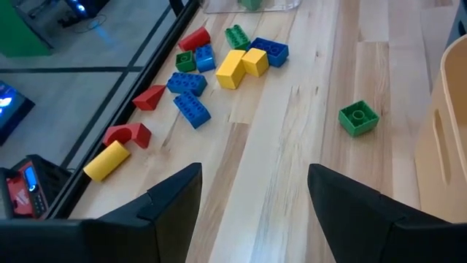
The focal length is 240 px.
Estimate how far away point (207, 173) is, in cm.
31.4
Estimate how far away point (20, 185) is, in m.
1.057
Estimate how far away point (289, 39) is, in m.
0.421
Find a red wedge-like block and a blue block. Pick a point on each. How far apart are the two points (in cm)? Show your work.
Red wedge-like block: at (147, 101), depth ≈ 39.5 cm
Blue block: at (193, 110), depth ≈ 35.7 cm
Gap in the image plane ≈ 8.7 cm
Depth gap = 39.5 − 35.7 = 3.8 cm
Total distance = √(gap in the image plane² + depth gap²) = √(8.7² + 3.8²) = 9.5 cm
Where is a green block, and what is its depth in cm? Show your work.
Position in the image: (359, 119)
Edge pixels: (351, 104), (365, 131)
Apparent size = √((365 − 351)² + (131 − 104)²) = 30 px
Actual size ≈ 3.7 cm
Depth = focal length × actual size / apparent size = 240 × 3.7 / 30 = 29.6 cm
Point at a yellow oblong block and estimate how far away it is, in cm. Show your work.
Position in the image: (112, 156)
Edge pixels: (90, 176), (123, 146)
Apparent size = √((123 − 90)² + (176 − 146)²) = 45 px
Actual size ≈ 6.1 cm
Depth = focal length × actual size / apparent size = 240 × 6.1 / 45 = 32.5 cm
